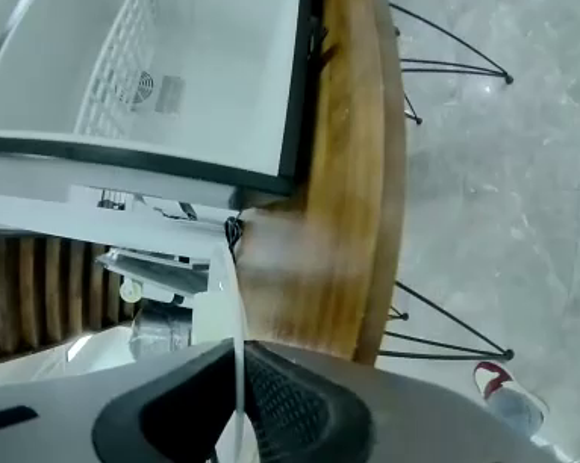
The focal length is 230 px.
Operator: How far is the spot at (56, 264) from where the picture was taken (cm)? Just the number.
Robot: 177
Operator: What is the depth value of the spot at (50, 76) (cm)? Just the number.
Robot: 23
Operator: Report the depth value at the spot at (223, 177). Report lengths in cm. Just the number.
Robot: 29
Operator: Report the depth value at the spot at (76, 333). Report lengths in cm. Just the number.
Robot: 207
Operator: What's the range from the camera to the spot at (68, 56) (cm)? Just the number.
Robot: 25
